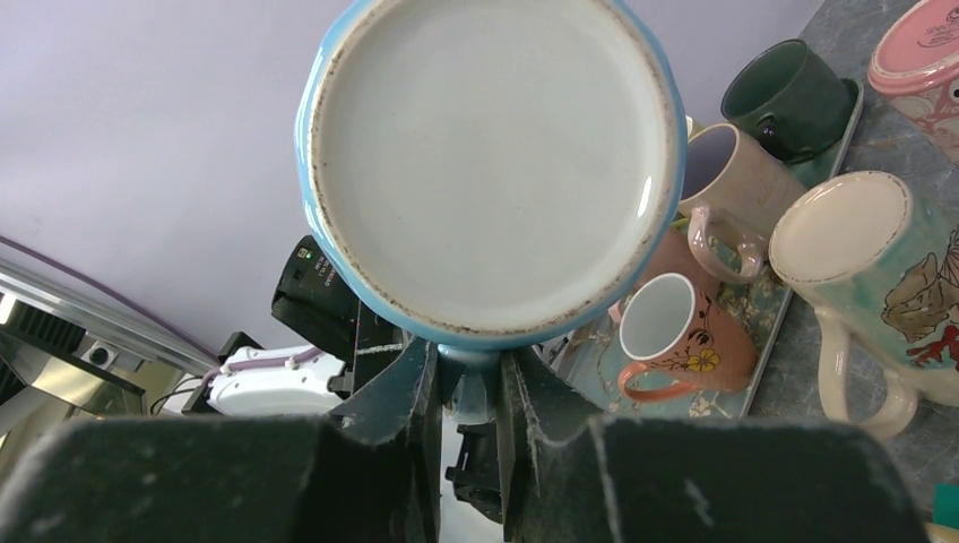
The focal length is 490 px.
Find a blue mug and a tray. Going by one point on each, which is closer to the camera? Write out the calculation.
Blue mug: at (491, 118), depth: about 9.3 cm
Tray: at (590, 361), depth: about 64.5 cm
Depths: 9.3 < 64.5
Closer to the camera: blue mug
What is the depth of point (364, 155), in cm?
9.3
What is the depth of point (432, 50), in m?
0.09
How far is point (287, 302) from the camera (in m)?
0.31
